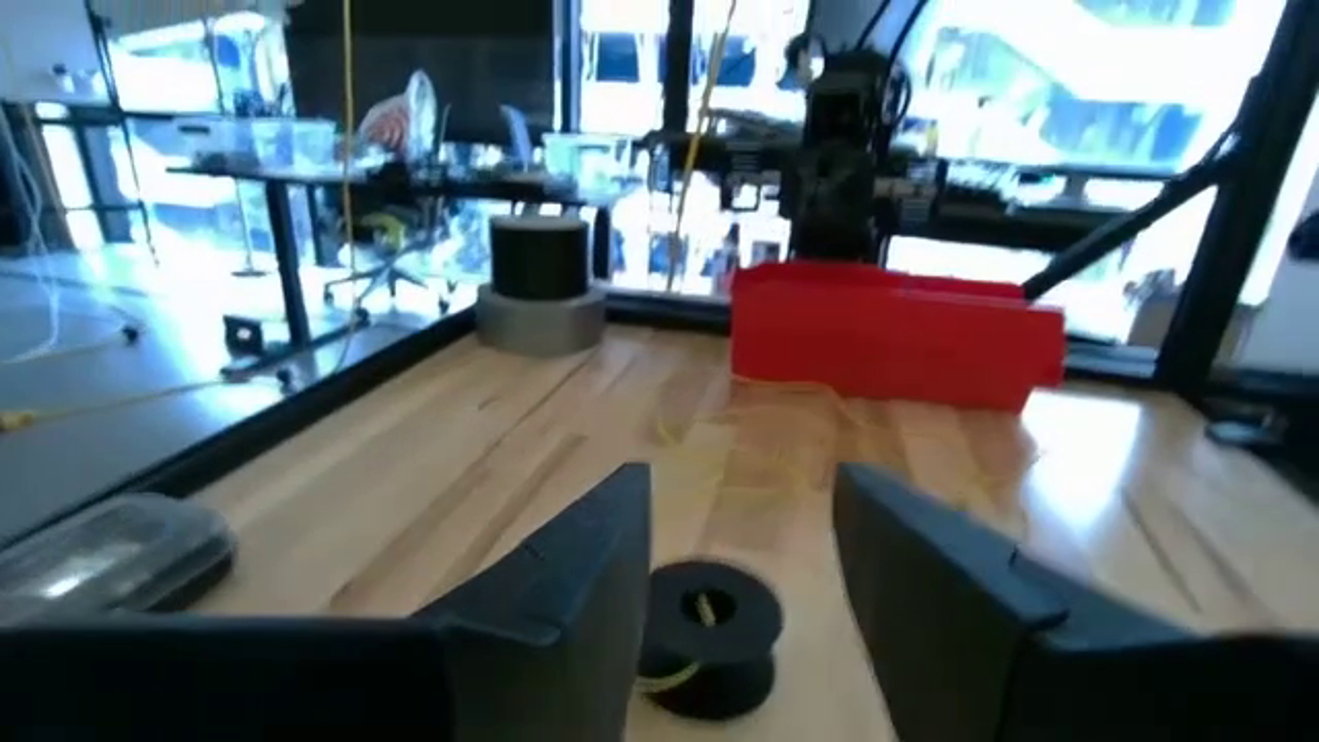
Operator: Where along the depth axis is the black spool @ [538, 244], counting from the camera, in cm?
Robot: 66.8 cm
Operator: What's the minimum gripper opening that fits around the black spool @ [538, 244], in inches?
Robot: 3.9 in
